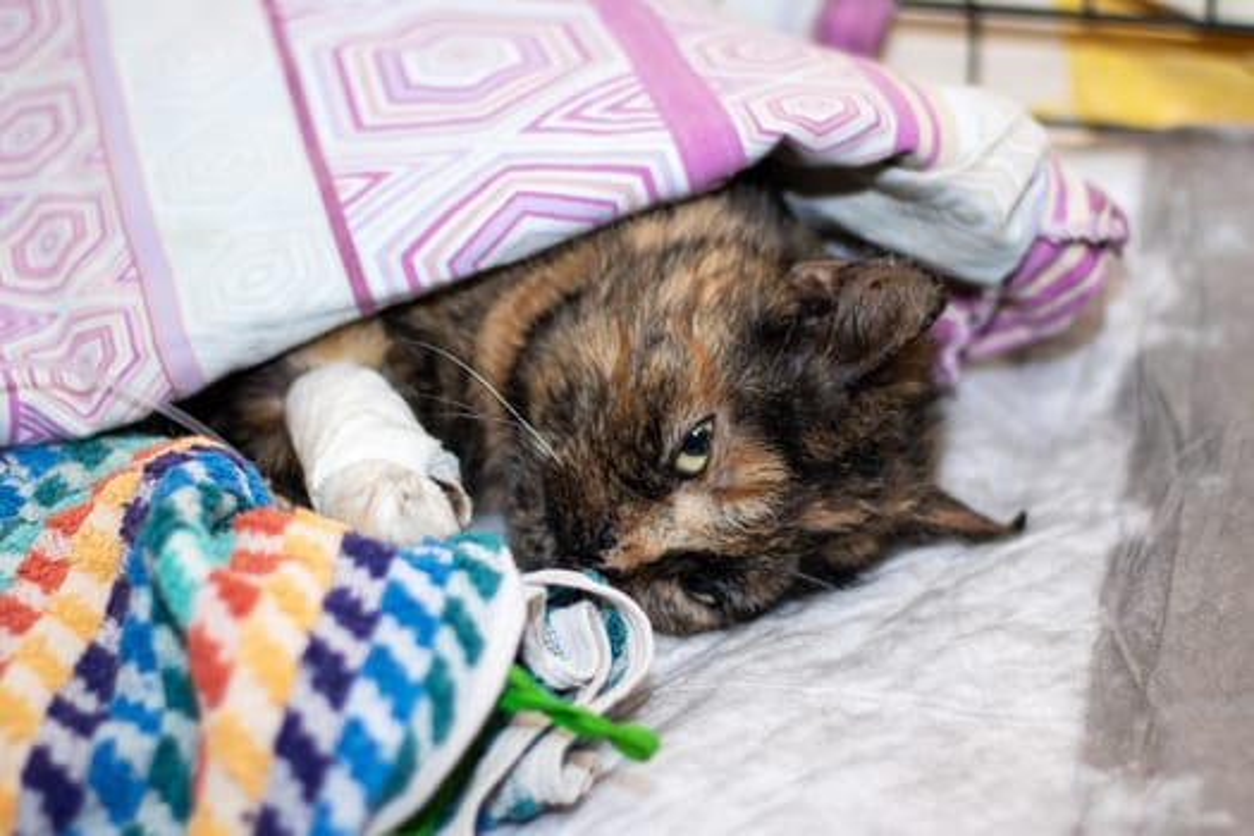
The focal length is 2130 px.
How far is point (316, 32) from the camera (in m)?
0.618
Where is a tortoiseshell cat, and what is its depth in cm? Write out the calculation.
Position in the image: (667, 407)
Opposite edges: (201, 400), (932, 428)
Apparent size = √((932 - 201)² + (428 - 400)²) = 732 px
True size ≈ 20.0 cm
Distance = focal length · true size / apparent size = 2130 · 20.0 / 732 = 58.2 cm
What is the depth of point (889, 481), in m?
0.598
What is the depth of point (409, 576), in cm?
49.2
